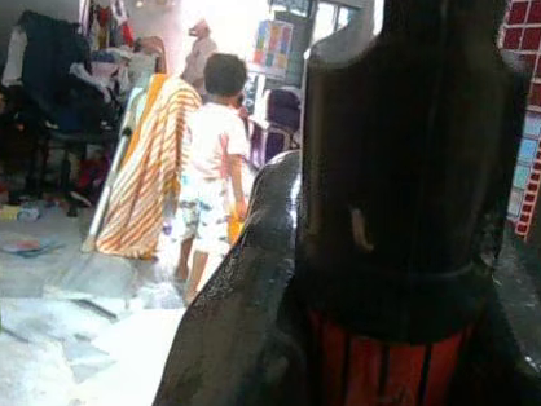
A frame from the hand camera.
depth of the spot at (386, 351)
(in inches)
2.5 inches
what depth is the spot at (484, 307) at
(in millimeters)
59 millimeters
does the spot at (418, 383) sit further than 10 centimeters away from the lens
Nope
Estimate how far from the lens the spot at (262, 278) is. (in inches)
2.6 inches
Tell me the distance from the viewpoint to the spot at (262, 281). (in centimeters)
6.5 centimeters
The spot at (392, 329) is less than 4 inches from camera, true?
Yep
